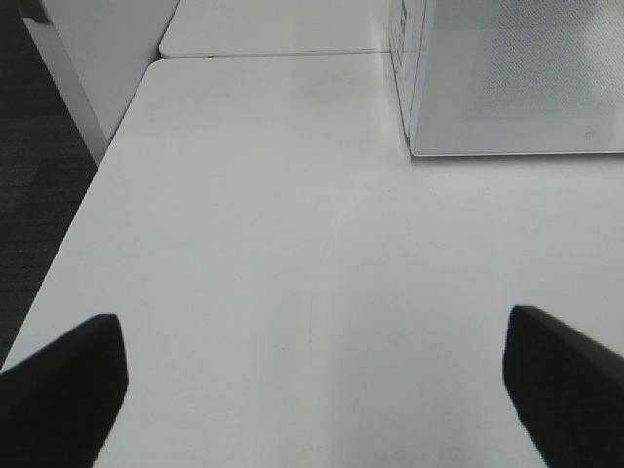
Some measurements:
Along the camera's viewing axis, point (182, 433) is 13.9 inches out.
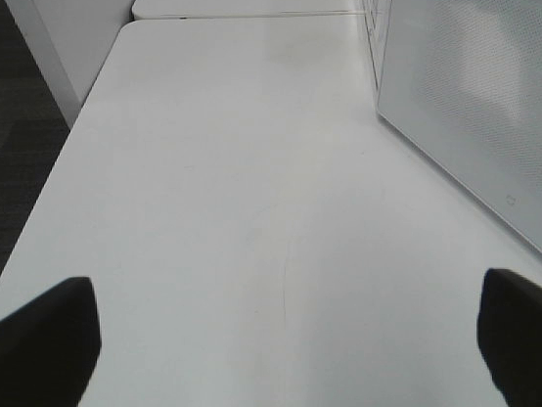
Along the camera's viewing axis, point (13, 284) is 17.2 inches out.
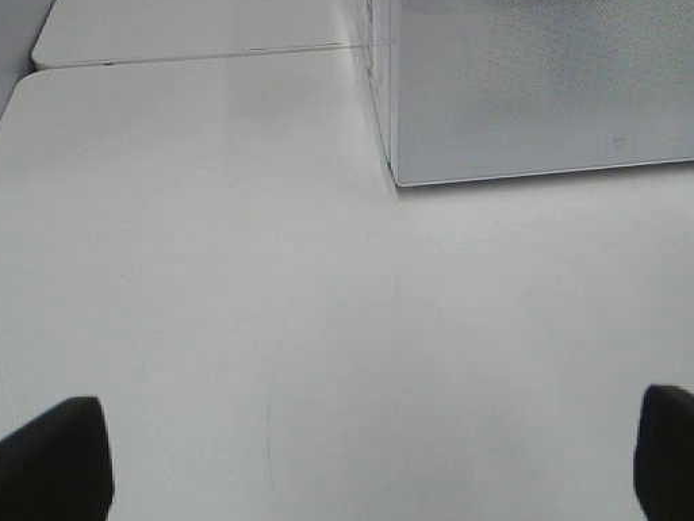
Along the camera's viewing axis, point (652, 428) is 4.5 inches out.
